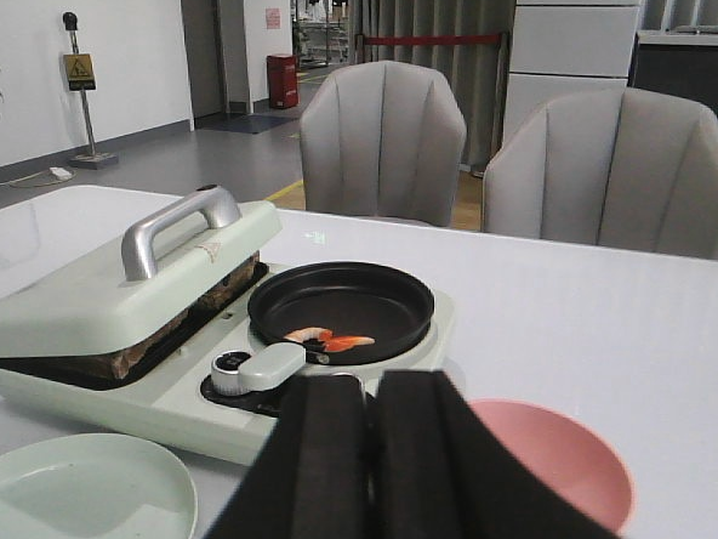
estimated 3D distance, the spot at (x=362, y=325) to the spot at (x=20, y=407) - 30.0 centimetres
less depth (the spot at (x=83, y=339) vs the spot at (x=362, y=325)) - the spot at (x=83, y=339)
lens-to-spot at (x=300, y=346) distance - 43.3 centimetres
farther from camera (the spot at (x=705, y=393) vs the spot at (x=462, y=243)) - the spot at (x=462, y=243)
